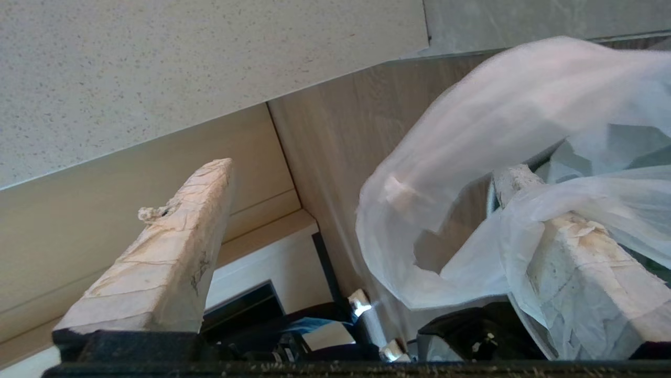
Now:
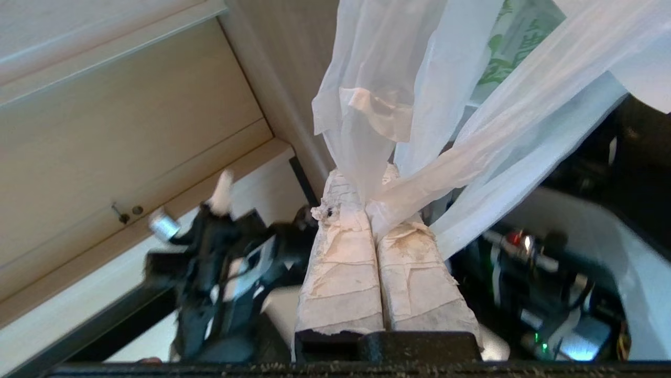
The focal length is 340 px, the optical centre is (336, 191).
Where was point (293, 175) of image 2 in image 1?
[314, 250]
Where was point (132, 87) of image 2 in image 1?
[176, 150]
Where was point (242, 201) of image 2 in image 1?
[258, 270]
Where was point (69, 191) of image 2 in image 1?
[100, 239]
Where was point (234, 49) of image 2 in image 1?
[276, 124]
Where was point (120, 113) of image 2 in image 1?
[161, 172]
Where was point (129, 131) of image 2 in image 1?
[165, 189]
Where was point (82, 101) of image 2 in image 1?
[129, 158]
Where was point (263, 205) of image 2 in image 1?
[280, 277]
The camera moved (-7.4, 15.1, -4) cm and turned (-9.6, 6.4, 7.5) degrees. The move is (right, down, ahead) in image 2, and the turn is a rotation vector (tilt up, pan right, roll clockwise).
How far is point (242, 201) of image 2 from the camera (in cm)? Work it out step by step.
In image 1: (258, 270)
Lens distortion: small
Without the rotation = (258, 270) rotated by (9.6, -6.4, -7.5) degrees = (227, 225)
Disparity in y = 225 - 201 = 24 px
Pixels from centre = 225 - 191 = 34 px
Depth = (focal length * move down - pixels from centre * move ahead) / disparity = (340 * 15.1 - 34 * (-4)) / 24 = (5134 - (-136)) / 24 = 5270 / 24 = 219.6 cm
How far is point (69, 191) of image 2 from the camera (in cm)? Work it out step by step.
In image 1: (100, 239)
Lens distortion: small
Without the rotation = (100, 239) rotated by (9.6, -6.4, -7.5) degrees = (49, 219)
Disparity in y = 219 - 191 = 28 px
Pixels from centre = 219 - 191 = 28 px
Depth = (focal length * move down - pixels from centre * move ahead) / disparity = (340 * 15.1 - 28 * (-4)) / 28 = (5134 - (-112)) / 28 = 5246 / 28 = 187.4 cm
